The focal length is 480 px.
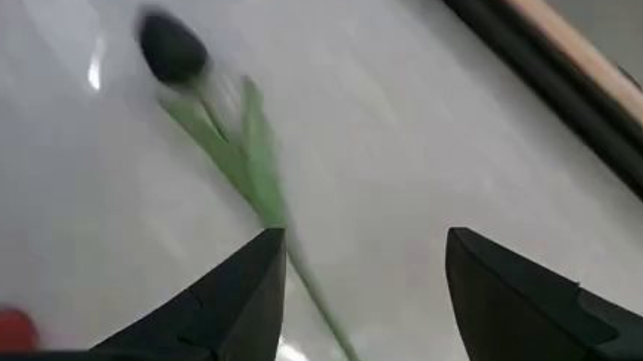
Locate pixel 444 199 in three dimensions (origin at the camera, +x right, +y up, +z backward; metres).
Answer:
(0.069, -0.011, -0.265)

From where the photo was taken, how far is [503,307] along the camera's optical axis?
0.080 metres

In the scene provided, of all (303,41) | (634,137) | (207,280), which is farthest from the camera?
(303,41)

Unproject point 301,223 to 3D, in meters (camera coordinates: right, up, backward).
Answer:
(-0.011, -0.024, -0.274)

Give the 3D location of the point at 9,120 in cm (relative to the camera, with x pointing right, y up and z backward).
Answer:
(-20.4, 4.0, -31.4)

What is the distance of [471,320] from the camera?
9.3 centimetres

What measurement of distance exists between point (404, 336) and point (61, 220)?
217 mm

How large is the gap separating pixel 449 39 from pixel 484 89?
1.47 inches

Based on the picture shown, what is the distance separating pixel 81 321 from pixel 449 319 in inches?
8.29

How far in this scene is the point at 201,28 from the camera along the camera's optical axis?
1.005 feet

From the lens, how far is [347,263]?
26.6 cm

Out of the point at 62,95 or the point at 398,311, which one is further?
the point at 62,95

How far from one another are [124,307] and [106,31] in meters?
0.178

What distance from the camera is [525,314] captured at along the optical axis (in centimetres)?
7.3

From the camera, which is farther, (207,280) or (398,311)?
(398,311)

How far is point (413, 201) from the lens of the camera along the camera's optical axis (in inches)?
10.51

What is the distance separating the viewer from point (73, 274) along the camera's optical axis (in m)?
0.288

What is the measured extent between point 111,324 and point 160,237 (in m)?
0.057

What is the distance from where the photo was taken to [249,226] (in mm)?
278

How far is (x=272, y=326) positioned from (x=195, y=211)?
0.208m

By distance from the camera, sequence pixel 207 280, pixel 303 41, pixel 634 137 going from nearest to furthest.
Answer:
pixel 207 280 → pixel 634 137 → pixel 303 41

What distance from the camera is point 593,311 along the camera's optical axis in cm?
6.7

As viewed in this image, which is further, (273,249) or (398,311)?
(398,311)
